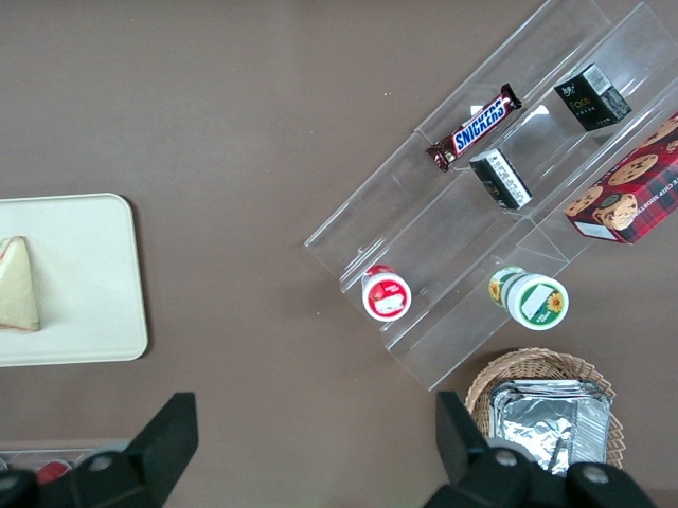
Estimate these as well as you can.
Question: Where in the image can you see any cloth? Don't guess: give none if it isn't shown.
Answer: none

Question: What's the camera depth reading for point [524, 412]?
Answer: Depth: 60.8 cm.

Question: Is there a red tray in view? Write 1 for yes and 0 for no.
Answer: 0

